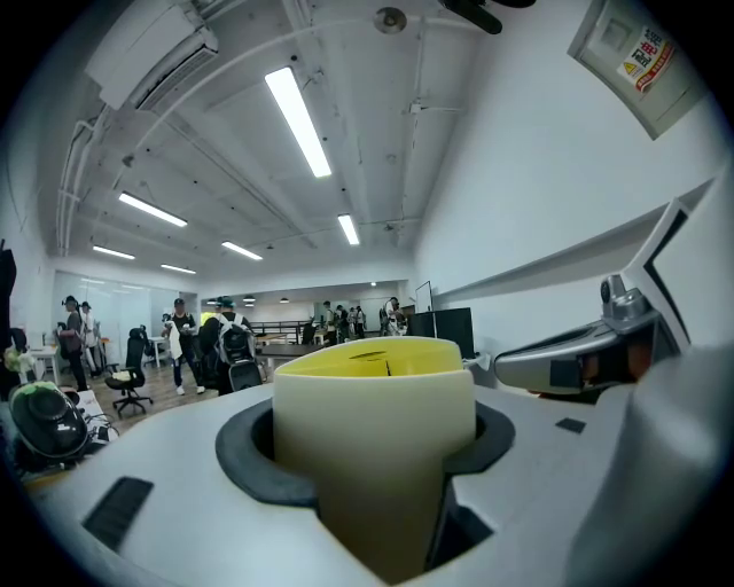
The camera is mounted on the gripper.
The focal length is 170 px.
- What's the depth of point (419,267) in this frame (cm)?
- 411.4 cm
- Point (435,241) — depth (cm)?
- 272.1 cm
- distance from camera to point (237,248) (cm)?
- 330.7 cm
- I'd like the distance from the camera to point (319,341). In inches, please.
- 195.1 in
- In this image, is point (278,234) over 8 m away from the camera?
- no
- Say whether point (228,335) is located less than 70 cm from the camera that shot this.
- no
